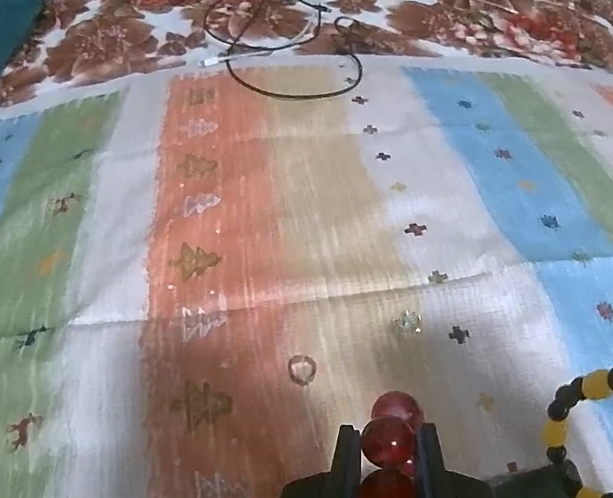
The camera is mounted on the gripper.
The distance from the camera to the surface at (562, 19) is 813 millimeters.
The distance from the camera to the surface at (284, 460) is 280 millimeters.
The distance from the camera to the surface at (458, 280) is 381 millimeters.
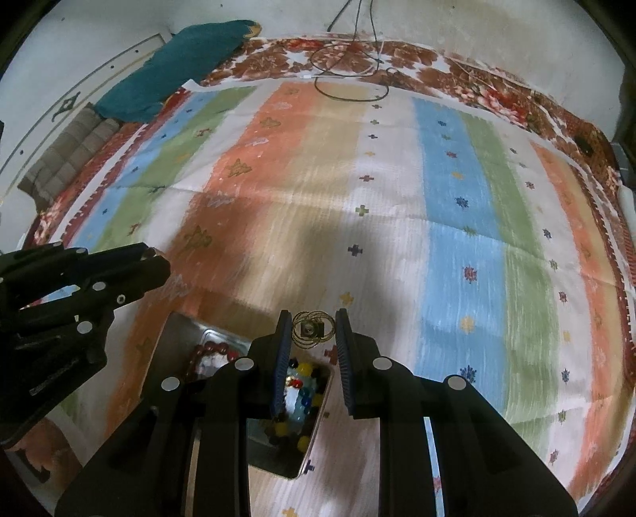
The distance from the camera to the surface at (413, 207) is 289 millimeters.
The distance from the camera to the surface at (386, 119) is 396 millimeters.
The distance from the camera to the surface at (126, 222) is 306 millimeters.
